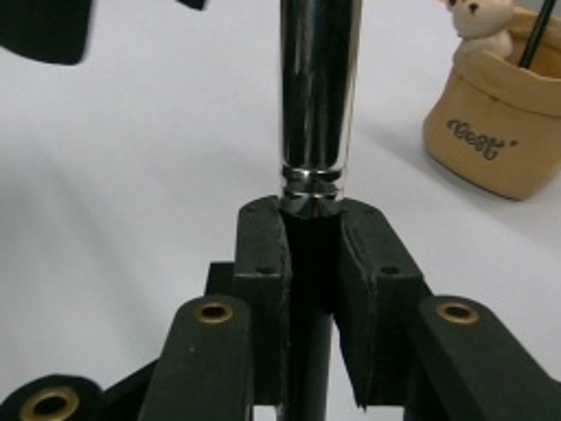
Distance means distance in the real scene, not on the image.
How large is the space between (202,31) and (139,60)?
0.227 ft

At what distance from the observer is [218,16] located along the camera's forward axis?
44.9cm

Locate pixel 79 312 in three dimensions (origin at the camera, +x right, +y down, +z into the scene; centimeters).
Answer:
(-9.5, 4.8, 22.2)

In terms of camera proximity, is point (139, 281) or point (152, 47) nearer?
point (139, 281)

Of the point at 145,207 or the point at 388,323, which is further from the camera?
the point at 145,207

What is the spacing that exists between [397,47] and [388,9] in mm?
76

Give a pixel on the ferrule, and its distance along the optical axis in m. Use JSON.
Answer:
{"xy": [323, 66], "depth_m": 0.069}

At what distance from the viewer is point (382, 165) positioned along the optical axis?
0.297m

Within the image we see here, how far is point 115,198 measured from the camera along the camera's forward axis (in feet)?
0.903

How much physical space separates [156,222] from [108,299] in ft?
0.173

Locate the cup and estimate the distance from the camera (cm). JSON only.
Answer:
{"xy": [518, 128], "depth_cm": 24.3}

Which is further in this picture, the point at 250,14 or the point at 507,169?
the point at 250,14

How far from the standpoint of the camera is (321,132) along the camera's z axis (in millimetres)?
73

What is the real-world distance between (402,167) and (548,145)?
3.14 inches

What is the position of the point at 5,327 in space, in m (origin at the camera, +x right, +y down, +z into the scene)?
(-0.127, 0.054, 0.215)

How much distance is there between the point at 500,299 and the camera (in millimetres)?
228

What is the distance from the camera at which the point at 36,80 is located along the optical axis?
36.9 centimetres

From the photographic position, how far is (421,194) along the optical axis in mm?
279

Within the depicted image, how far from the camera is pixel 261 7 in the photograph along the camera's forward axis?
0.461 metres
